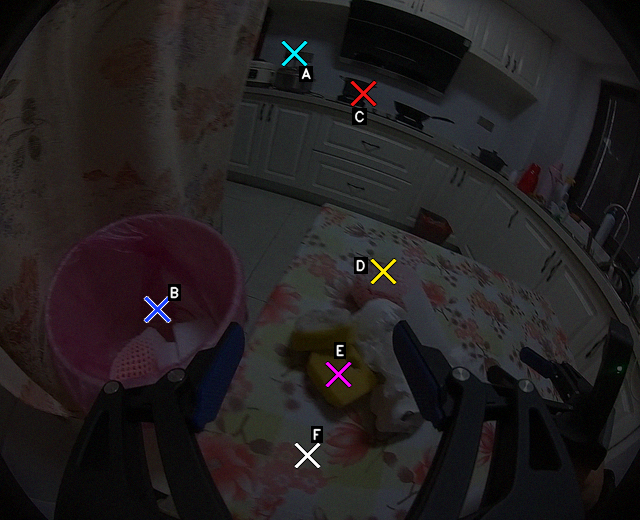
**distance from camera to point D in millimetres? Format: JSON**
{"estimate_mm": 309}

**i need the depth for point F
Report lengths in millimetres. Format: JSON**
{"estimate_mm": 182}

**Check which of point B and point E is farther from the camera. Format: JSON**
{"estimate": "point B"}

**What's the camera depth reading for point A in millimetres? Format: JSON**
{"estimate_mm": 1553}

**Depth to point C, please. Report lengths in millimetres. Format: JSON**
{"estimate_mm": 1464}

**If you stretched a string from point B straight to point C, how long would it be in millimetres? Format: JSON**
{"estimate_mm": 1821}

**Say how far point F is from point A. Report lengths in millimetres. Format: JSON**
{"estimate_mm": 2429}

